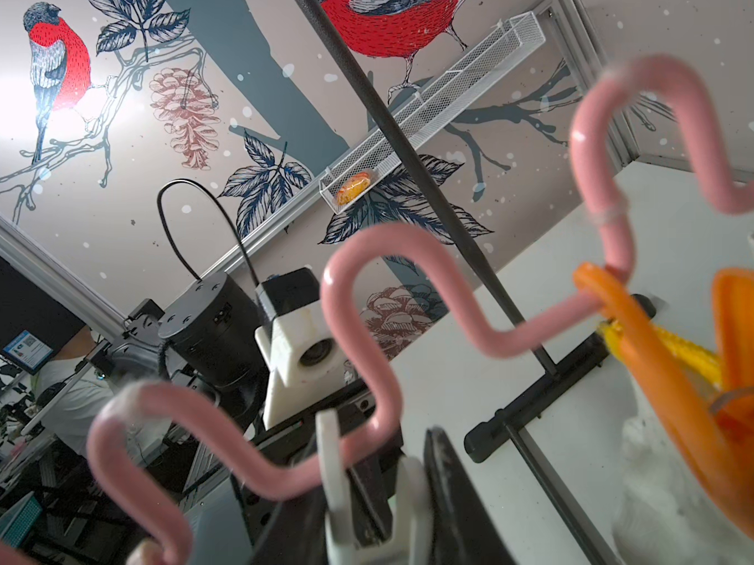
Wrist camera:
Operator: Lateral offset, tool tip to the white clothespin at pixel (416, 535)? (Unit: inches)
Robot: right by 0.3 in
